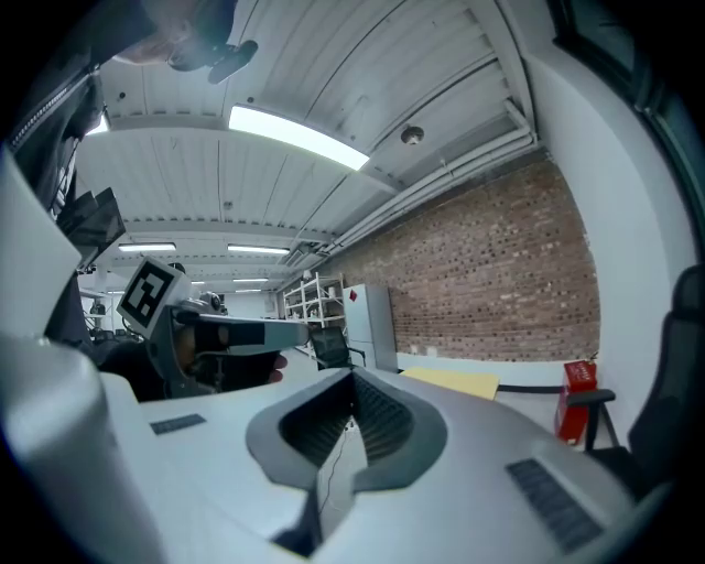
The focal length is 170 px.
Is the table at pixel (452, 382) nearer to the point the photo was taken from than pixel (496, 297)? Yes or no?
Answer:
yes
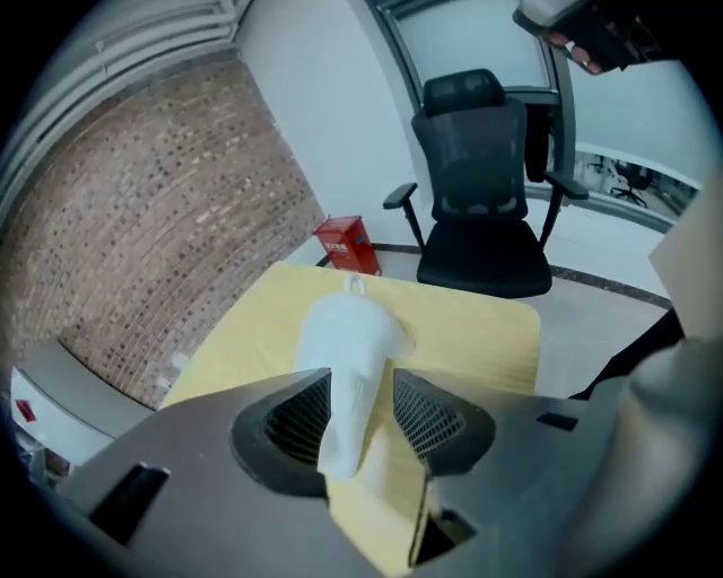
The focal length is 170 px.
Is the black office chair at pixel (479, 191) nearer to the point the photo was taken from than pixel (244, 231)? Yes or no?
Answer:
yes
